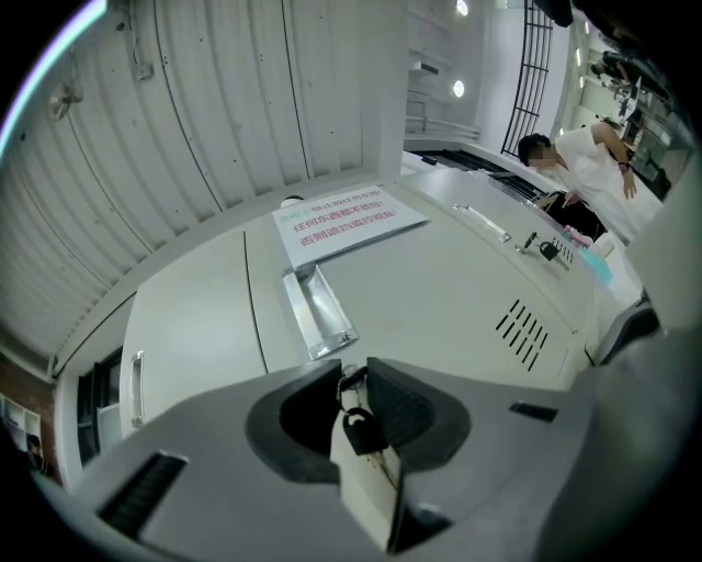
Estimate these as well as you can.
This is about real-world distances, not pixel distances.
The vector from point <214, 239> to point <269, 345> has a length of 10.0 in.
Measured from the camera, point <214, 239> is 10.0 in away.
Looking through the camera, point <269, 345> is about 5.6 in away.
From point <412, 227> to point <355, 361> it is 7.8 in.
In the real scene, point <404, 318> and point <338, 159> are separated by 59.2 in, point to point.
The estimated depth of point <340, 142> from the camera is 43.7 in.
